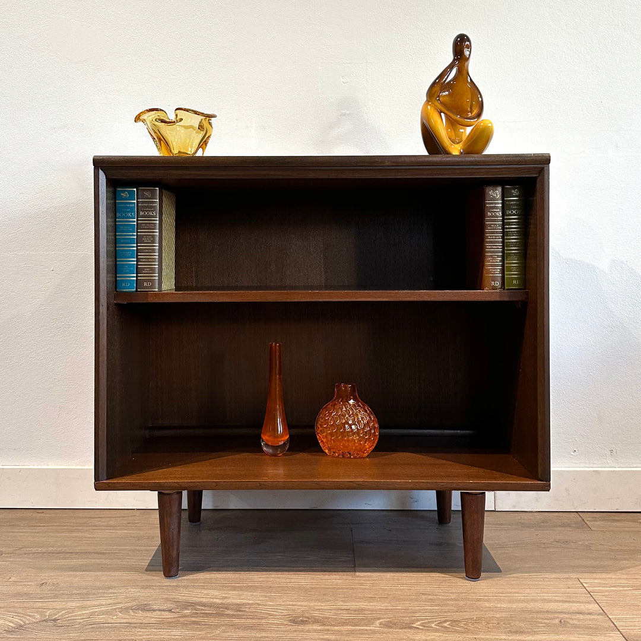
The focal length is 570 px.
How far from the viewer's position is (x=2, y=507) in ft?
4.90

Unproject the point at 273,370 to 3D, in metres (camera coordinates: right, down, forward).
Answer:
(-0.10, 0.11, 1.24)

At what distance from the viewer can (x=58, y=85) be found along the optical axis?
4.78ft

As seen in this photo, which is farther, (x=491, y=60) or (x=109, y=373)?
(x=491, y=60)

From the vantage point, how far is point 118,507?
4.92 ft

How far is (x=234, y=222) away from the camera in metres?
1.39

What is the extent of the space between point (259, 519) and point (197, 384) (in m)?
0.37

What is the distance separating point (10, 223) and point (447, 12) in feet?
4.08

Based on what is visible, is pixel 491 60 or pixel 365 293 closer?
pixel 365 293

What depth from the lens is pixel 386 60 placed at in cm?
144

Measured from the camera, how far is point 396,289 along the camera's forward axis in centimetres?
136

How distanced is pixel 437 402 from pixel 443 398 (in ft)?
0.06

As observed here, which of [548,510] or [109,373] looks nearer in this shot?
[109,373]

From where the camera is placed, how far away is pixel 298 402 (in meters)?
1.41

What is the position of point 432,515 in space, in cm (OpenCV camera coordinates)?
(28, 50, 145)

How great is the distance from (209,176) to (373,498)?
0.91 meters

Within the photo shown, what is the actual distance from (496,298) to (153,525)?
3.18 feet

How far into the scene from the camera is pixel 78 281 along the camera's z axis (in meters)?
1.48

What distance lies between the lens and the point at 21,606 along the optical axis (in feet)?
3.33

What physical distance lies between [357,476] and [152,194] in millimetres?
692

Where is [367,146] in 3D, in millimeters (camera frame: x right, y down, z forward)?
(118, -443, 1444)
